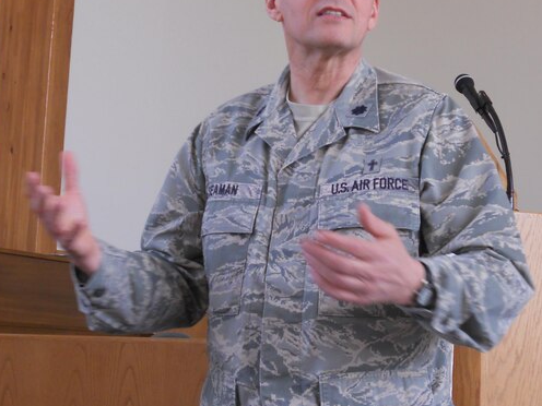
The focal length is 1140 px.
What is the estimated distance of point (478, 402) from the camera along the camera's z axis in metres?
2.46

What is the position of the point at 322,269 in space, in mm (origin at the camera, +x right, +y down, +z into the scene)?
(58, 74, 1284)

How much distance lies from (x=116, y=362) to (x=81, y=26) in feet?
8.56

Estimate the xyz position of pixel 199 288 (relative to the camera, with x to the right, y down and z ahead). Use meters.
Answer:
(-0.10, 0.13, 1.68)

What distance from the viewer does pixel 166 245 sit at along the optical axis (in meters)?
1.66

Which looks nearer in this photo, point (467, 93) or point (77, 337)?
point (77, 337)

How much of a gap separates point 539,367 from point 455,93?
5035mm

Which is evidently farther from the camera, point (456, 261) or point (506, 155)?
point (506, 155)

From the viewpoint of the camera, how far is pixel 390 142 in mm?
1524

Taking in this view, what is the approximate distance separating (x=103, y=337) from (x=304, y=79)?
1557 mm

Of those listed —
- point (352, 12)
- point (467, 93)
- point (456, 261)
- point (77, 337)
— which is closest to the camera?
point (456, 261)

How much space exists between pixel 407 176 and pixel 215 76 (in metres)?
4.95

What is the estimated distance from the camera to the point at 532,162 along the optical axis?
23.5ft

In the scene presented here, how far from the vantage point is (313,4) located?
1619 mm

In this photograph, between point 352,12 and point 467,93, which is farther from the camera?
point 467,93

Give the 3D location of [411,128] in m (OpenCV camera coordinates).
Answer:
(0.19, -0.10, 1.52)

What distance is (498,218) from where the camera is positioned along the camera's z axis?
4.74 ft

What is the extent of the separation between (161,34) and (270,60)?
51.7 inches

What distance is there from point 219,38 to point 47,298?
267cm

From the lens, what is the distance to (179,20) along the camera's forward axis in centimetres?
598

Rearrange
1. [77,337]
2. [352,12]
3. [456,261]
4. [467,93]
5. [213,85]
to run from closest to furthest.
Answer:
[456,261], [352,12], [77,337], [467,93], [213,85]

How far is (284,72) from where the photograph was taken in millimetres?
1707

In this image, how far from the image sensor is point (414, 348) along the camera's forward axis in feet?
4.79
